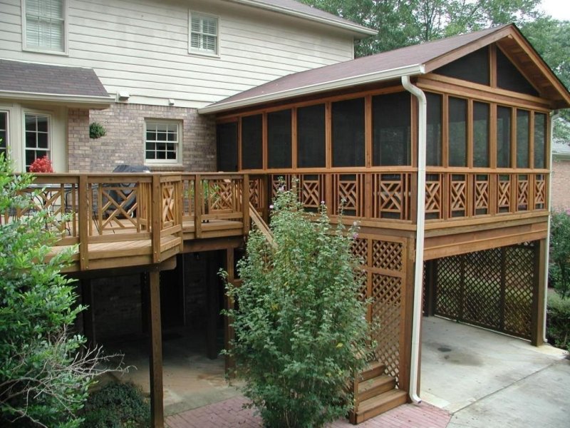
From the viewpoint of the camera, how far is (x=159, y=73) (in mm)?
11625

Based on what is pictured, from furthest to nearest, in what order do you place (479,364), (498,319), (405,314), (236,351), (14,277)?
(498,319)
(479,364)
(405,314)
(236,351)
(14,277)

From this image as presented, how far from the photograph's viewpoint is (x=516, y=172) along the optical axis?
33.6ft

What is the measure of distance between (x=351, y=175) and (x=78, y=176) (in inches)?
183

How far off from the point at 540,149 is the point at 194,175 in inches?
301

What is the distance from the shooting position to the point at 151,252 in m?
6.71

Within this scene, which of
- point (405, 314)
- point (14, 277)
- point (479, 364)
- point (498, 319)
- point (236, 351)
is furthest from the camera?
point (498, 319)

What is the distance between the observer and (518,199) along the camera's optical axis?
1048 centimetres

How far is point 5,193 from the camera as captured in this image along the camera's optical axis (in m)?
4.69

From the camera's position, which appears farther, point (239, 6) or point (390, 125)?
point (239, 6)

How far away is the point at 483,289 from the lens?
1268 centimetres

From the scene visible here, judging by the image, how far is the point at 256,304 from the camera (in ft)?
22.4

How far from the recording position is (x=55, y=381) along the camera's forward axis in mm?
4516

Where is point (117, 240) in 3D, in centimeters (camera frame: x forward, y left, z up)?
(637, 209, -33)

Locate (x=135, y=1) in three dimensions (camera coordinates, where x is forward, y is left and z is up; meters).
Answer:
(11.23, 3.28, 4.67)

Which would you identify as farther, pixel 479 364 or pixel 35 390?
pixel 479 364

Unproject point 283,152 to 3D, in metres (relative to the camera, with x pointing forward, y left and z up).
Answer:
(10.38, 0.04, 1.25)

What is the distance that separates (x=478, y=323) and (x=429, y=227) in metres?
5.68

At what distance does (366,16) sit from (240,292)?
2191 cm

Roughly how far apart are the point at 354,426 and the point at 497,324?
21.0 feet

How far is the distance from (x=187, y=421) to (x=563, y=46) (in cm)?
2416

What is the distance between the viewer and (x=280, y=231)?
660cm

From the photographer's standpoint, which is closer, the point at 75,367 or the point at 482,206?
the point at 75,367
